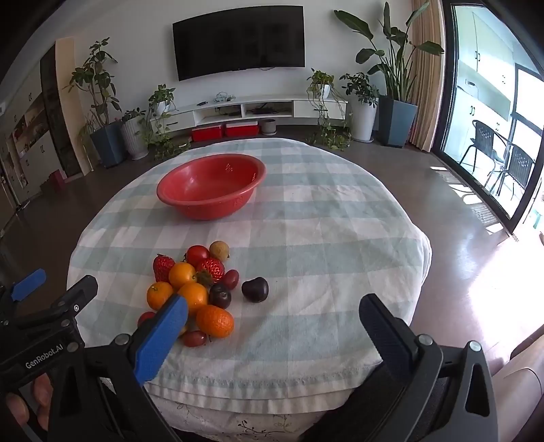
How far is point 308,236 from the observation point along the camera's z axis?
30.3 centimetres

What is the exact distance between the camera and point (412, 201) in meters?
1.176

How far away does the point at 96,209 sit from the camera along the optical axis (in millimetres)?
1329

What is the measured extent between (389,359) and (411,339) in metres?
0.013

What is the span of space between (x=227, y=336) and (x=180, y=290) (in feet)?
0.239

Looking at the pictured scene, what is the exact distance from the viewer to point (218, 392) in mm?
152

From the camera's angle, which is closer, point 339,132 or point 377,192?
point 377,192

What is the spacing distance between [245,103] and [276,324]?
2054mm

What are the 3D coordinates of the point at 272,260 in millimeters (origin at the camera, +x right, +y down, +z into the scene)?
(0, 32, 277)

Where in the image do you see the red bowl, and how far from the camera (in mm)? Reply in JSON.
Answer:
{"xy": [211, 185], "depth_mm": 412}

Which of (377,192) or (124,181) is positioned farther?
(124,181)

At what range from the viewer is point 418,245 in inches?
10.85

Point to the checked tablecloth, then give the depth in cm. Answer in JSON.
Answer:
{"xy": [323, 238], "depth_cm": 29.9}

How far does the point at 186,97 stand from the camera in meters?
1.797

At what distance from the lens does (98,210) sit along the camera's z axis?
51.69 inches

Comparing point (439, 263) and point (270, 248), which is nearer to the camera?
point (270, 248)

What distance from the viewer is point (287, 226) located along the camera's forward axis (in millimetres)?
321

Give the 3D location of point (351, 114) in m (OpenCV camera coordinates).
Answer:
(0.785, -1.217, 1.719)

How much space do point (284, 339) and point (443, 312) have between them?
2.980 ft
